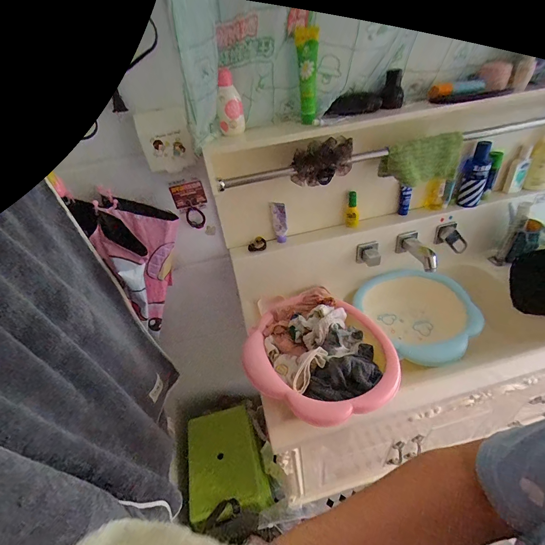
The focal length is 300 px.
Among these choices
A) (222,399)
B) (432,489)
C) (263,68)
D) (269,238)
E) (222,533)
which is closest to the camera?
(432,489)

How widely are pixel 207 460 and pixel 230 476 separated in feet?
0.325

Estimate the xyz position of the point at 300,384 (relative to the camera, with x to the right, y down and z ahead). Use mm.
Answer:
(51, 202, 536)

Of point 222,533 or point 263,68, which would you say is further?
point 222,533

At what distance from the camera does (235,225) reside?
2.491 feet

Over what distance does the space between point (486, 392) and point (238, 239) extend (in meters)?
0.696

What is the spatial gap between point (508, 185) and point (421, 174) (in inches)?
16.25

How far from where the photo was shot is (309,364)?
0.551 meters

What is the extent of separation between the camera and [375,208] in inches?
33.50

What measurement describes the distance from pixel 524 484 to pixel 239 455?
41.40 inches

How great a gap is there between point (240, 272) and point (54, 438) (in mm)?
560

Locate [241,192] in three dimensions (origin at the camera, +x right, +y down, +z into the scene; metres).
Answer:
(-0.072, -0.185, 0.690)

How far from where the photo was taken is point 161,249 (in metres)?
0.640

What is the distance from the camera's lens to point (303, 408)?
491 millimetres

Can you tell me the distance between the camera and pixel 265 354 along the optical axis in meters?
0.604

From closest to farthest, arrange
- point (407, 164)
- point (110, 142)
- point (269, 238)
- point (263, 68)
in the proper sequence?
point (263, 68)
point (110, 142)
point (407, 164)
point (269, 238)

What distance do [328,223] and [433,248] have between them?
13.13 inches

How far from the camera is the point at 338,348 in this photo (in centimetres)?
58.5

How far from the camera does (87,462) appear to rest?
1.301 ft

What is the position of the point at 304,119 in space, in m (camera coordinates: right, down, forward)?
(0.066, -0.314, 0.611)

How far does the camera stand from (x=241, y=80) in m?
0.560

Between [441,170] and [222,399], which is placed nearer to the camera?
[441,170]

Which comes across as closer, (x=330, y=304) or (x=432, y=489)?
(x=432, y=489)
